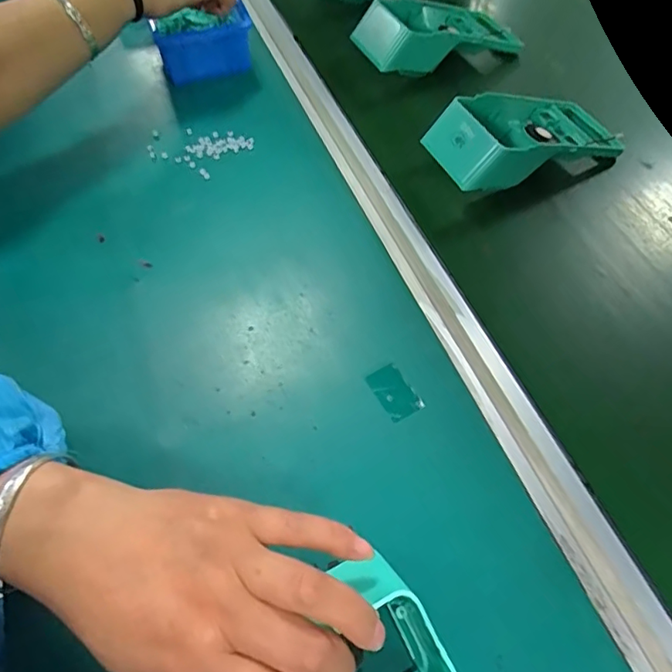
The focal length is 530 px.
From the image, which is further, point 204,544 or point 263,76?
point 263,76

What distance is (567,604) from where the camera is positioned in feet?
0.954

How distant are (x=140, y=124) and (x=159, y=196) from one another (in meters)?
0.109

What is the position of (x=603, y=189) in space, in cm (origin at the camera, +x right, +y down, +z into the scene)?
(77.9, -42.6, 153.1)

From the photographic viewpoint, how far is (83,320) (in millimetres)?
387

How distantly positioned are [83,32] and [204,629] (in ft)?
1.491

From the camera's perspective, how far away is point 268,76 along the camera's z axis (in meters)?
0.527

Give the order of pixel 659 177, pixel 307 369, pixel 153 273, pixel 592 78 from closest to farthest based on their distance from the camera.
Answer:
1. pixel 307 369
2. pixel 153 273
3. pixel 592 78
4. pixel 659 177

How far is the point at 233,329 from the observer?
1.249 ft

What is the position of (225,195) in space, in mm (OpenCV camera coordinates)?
(-98, -125, 466)

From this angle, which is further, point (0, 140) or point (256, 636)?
point (0, 140)

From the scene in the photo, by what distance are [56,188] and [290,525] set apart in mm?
393

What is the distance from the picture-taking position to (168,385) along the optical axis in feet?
1.177

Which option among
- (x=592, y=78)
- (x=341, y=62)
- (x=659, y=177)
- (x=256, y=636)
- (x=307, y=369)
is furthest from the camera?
(x=659, y=177)

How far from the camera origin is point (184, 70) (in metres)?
0.543

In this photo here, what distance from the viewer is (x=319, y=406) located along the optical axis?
0.352 meters

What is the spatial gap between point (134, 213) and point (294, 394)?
0.737 ft

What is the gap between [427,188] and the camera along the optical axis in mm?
472

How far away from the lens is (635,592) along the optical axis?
0.296 m

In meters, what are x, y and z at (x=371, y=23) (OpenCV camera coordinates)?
(0.037, -0.324, 0.546)

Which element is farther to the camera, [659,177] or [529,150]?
[659,177]

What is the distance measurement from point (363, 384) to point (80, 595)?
20.4 cm
